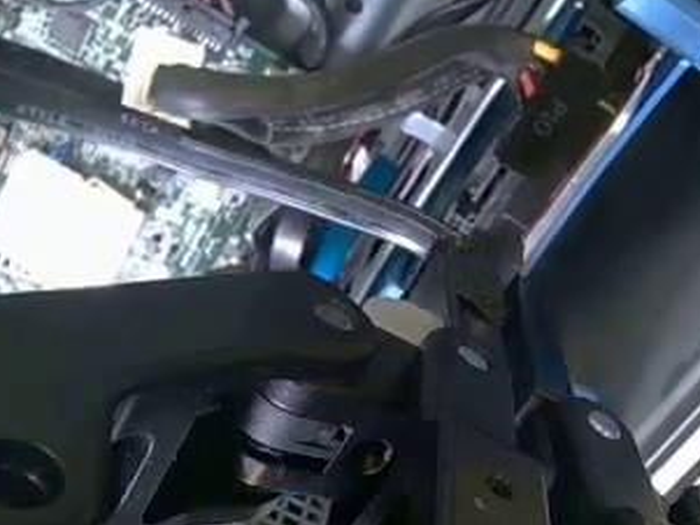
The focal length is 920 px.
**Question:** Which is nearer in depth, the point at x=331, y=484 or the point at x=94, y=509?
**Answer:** The point at x=94, y=509

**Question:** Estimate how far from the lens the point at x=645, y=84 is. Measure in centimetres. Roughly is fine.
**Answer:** About 16 cm

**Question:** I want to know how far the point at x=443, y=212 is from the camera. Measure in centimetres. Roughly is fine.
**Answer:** About 18 cm

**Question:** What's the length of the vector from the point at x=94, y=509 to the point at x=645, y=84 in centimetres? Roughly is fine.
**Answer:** About 13 cm

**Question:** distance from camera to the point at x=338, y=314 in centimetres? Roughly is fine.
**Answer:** About 11 cm

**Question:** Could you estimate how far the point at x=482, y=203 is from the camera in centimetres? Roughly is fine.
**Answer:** About 17 cm

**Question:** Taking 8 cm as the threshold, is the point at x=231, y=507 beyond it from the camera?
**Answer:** Yes

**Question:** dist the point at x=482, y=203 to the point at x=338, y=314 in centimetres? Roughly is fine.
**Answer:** About 7 cm

